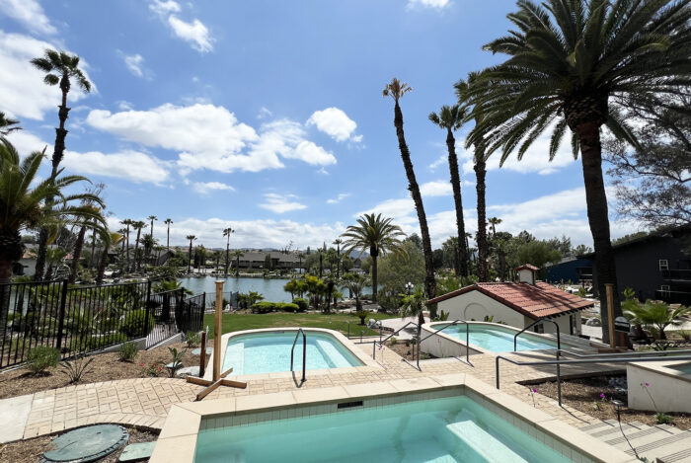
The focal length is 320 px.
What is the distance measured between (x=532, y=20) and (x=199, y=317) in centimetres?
1843

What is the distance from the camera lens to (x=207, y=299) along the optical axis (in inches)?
1548

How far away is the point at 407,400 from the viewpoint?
630 centimetres

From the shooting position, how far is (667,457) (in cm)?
414

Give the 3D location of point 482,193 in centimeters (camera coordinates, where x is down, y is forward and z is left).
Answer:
(-254, 2158, -927)

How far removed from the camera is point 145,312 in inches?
420

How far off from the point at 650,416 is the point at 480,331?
31.1 ft

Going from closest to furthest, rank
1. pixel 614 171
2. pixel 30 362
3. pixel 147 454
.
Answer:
pixel 147 454 → pixel 30 362 → pixel 614 171

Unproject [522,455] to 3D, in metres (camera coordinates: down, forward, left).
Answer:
(3.43, 4.87, -2.71)

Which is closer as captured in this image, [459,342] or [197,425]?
[197,425]

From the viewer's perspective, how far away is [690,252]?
17.2 m

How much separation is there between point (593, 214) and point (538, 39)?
21.2 ft

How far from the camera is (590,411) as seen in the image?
19.6 feet

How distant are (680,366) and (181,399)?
9.66 metres

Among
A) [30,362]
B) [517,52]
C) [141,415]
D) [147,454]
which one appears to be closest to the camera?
[147,454]

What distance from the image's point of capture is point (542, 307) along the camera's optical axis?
54.4 ft

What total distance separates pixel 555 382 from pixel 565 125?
43.0ft

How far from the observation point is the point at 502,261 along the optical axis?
109 ft

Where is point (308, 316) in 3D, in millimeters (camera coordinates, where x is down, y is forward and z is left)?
(5914, 22172, 2579)

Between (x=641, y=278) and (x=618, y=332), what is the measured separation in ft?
87.9

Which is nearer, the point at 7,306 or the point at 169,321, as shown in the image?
the point at 7,306

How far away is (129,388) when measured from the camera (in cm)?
645

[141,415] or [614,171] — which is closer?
[141,415]
